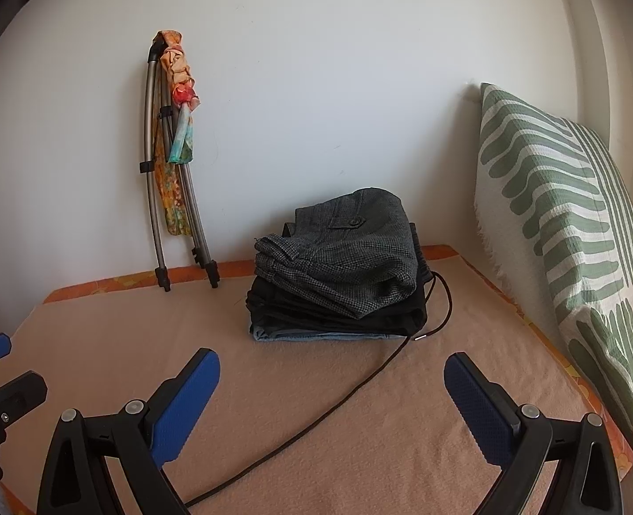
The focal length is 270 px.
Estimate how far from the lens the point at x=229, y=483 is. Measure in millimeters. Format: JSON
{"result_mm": 184}

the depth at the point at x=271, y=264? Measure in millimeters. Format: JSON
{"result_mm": 352}

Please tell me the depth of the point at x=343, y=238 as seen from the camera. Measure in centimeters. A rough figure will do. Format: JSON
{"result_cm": 42}

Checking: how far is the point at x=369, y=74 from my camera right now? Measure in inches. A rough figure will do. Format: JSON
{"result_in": 18}

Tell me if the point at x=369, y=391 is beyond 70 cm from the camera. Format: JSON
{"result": false}

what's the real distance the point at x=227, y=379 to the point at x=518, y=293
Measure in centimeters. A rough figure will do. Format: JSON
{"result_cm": 52}

